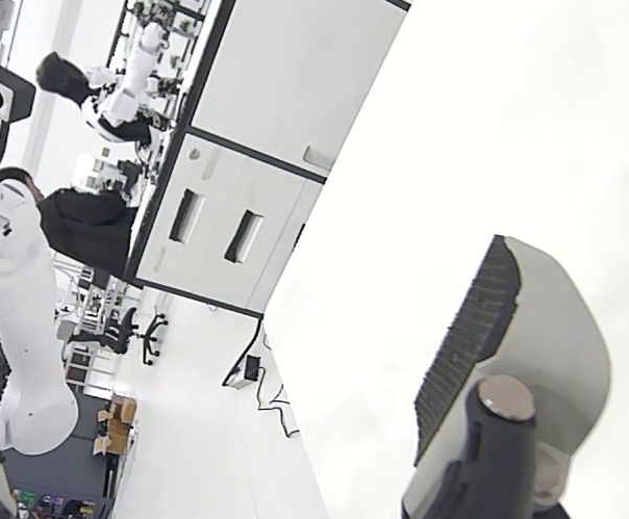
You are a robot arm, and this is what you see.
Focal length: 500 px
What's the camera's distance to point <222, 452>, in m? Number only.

2.57

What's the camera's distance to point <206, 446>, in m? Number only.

2.78

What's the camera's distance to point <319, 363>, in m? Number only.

0.62

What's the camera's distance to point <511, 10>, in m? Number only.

0.50

